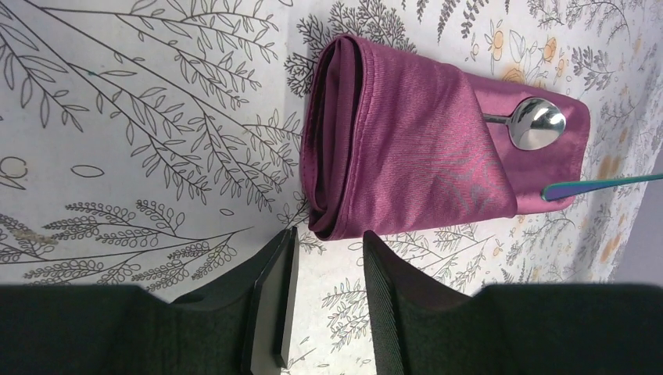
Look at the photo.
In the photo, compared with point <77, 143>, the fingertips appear lower.
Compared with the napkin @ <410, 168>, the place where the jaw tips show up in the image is lower.
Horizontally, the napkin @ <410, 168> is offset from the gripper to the right.
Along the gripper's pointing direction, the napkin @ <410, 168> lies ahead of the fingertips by 28 millimetres.
